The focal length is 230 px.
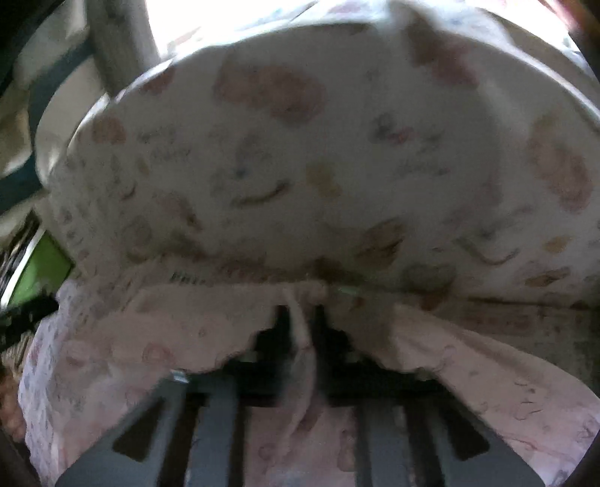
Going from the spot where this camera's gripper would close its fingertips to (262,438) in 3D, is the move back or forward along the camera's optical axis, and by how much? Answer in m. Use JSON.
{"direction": "back", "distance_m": 0.045}

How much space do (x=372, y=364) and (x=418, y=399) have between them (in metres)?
0.024

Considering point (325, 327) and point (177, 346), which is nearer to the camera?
point (325, 327)

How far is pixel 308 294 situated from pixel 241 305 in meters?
0.045

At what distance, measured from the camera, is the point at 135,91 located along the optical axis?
6.2cm

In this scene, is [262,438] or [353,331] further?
[353,331]

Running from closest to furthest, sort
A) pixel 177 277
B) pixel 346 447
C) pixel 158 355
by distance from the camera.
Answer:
pixel 346 447, pixel 158 355, pixel 177 277

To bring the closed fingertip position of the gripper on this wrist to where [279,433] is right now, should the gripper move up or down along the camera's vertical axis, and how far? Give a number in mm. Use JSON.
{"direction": "down", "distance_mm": 51}

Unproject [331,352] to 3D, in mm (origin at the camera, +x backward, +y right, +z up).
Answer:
(-86, 13, -40)

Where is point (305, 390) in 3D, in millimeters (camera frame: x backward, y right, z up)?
(-99, 3, -68)

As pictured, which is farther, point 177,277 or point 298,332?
point 177,277

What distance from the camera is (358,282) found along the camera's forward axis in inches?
5.46

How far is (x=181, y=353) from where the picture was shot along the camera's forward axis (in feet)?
0.403

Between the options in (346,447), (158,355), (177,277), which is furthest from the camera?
(177,277)

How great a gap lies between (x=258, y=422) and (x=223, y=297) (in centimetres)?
8.6

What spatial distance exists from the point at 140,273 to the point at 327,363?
0.611 feet

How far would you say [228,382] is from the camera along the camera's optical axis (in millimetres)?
68

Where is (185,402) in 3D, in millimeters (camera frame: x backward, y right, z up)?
(-56, -37, -49)

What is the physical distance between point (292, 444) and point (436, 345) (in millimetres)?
93

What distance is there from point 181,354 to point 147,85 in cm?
14.8

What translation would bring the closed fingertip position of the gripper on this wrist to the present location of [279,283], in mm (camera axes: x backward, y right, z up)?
(-19, -15, 17)

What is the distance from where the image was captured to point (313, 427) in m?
0.087

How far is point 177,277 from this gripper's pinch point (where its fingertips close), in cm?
10.6

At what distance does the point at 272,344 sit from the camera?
0.093 meters

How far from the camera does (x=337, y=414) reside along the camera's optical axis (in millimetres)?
90

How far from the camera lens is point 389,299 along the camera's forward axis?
13.4 cm

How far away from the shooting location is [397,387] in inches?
2.54
